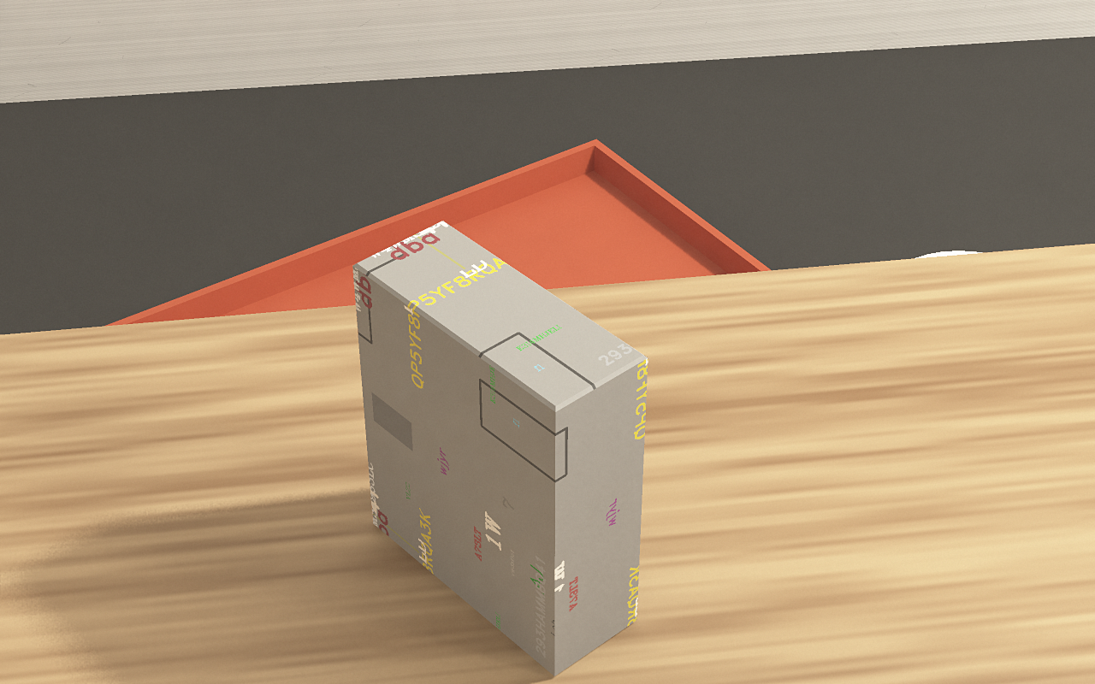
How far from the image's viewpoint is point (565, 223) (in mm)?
1044

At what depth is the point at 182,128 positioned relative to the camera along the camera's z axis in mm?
1127

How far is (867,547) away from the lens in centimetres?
50.5

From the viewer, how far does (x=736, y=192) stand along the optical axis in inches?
42.27

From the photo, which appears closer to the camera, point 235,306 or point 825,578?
point 825,578

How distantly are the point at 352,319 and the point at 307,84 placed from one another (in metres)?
0.610

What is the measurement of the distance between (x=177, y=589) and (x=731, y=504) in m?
0.151

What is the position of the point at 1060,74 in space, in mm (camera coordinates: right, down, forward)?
(319, -167, 1176)

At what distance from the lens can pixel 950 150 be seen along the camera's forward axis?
1109mm

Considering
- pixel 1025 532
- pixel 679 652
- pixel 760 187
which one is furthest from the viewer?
pixel 760 187

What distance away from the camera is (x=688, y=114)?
113.9 cm

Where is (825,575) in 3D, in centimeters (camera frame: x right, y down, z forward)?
(7.3, 6.2, 49.7)

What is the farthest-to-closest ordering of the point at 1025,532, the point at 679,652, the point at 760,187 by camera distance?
1. the point at 760,187
2. the point at 1025,532
3. the point at 679,652

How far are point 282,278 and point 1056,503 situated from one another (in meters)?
0.554

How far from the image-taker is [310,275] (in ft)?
3.285

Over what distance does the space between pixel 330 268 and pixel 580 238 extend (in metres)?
0.137

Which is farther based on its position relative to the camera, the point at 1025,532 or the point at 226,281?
the point at 226,281

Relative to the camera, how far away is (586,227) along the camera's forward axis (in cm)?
104.1

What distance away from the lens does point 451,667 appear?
47.2 cm

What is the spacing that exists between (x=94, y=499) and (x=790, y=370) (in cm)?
20.5

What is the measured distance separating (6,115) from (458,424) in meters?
0.768

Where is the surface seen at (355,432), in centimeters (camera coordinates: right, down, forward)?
(-5.5, 2.6, 54.2)

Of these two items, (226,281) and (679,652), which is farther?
(226,281)
